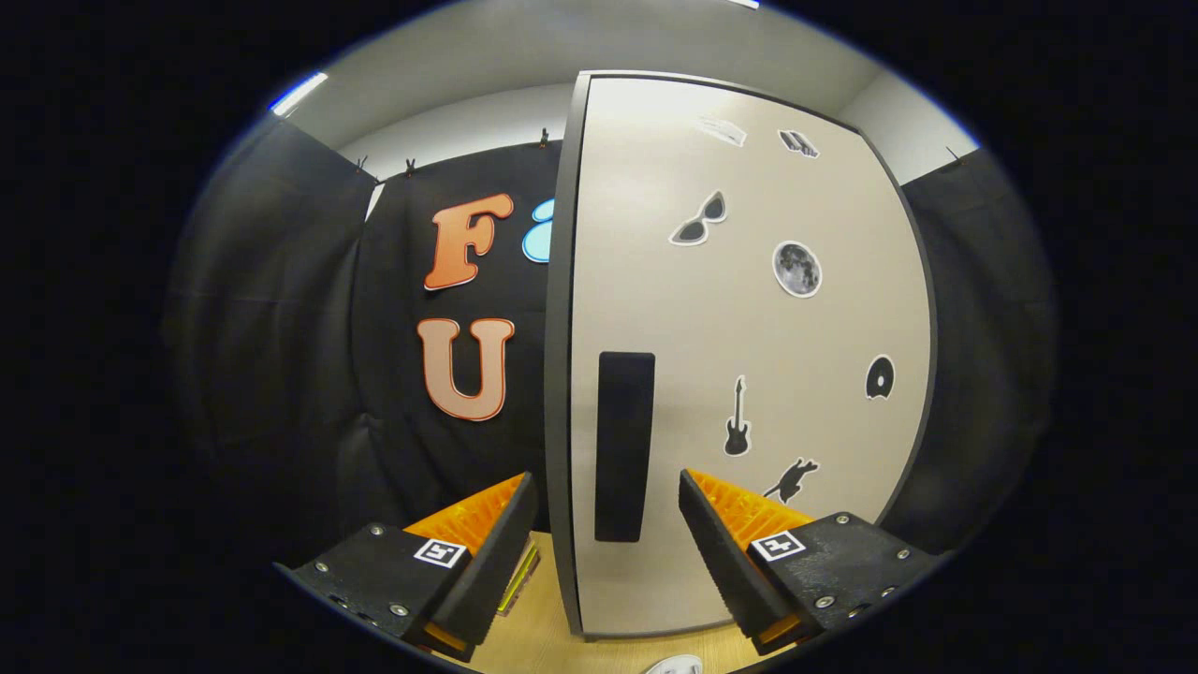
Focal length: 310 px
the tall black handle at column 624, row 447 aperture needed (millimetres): 31
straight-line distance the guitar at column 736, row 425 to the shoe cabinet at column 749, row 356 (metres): 0.053
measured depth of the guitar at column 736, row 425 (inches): 7.2
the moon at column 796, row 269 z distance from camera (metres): 0.181
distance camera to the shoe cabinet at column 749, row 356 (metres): 0.182
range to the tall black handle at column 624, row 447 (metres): 0.170
